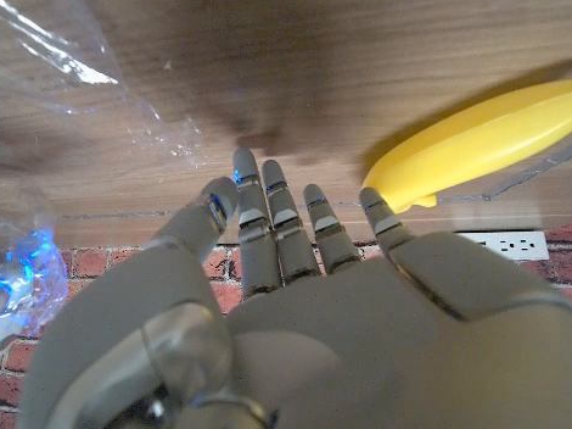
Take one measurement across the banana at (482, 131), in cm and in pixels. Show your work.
Physical size ≈ 3.5 cm
Endpoints: (471, 108), (501, 169)
Apparent size = √((501 - 471)² + (169 - 108)²) = 68 px
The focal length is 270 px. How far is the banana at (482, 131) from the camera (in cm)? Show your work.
Distance = focal length · physical size / apparent size = 270 · 3.5 / 68 = 13.9 cm
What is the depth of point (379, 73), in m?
0.123
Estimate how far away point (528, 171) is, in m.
0.229
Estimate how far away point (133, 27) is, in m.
0.100
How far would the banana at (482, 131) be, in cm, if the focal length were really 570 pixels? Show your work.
Distance = focal length · physical size / apparent size = 570 · 3.5 / 68 = 29.3 cm
